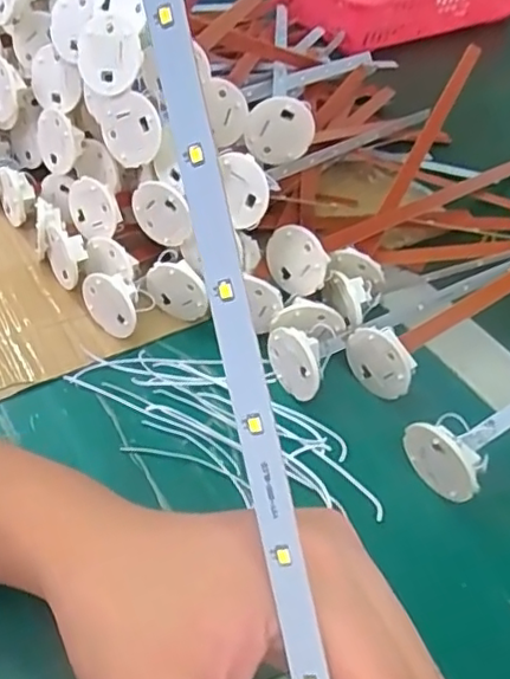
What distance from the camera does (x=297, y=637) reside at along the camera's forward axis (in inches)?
6.79

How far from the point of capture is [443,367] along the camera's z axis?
0.393 metres

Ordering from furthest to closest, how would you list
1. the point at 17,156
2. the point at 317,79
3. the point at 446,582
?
1. the point at 317,79
2. the point at 17,156
3. the point at 446,582

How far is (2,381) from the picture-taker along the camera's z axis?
13.79 inches

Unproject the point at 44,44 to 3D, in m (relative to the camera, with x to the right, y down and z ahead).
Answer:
(-0.126, -0.175, 0.389)

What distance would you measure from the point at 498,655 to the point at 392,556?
5.3cm

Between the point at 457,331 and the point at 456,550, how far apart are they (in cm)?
12.9

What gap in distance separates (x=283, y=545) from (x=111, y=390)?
0.204 m

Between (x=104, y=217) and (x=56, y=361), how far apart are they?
0.088m

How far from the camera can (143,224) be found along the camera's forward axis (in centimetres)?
37.8

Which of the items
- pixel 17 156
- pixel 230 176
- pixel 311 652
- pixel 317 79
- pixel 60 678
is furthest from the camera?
pixel 317 79

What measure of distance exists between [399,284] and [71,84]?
22.0 cm

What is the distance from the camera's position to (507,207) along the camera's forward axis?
52.0 centimetres

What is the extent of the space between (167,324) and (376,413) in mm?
123

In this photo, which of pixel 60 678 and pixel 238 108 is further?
pixel 238 108

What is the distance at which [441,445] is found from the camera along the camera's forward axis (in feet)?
1.050

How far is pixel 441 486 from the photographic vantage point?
327 millimetres

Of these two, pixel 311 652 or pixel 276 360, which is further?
pixel 276 360

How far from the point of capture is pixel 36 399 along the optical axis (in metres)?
0.347

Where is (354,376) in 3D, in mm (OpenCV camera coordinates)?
(50, 20, 374)

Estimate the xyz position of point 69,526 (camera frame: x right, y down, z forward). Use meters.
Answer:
(-0.060, 0.060, 0.211)

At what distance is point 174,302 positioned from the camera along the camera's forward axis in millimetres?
389
